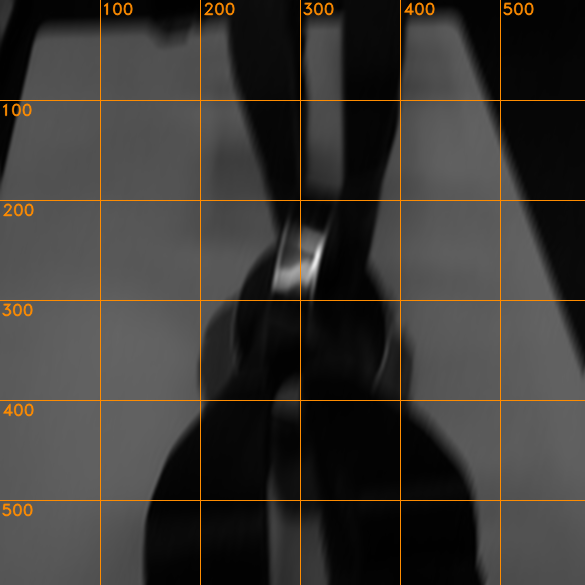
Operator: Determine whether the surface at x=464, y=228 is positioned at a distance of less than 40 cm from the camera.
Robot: Yes
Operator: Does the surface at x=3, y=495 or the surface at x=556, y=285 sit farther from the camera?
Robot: The surface at x=556, y=285
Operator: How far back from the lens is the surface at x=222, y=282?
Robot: 18.4 cm
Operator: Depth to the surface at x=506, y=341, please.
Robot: 17.8 cm
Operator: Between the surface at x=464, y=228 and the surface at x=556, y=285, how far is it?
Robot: 4.2 cm
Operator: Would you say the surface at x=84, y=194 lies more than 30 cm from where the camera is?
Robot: No
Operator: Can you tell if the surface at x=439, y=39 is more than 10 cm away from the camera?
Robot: Yes
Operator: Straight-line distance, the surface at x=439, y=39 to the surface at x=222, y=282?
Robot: 15.7 cm
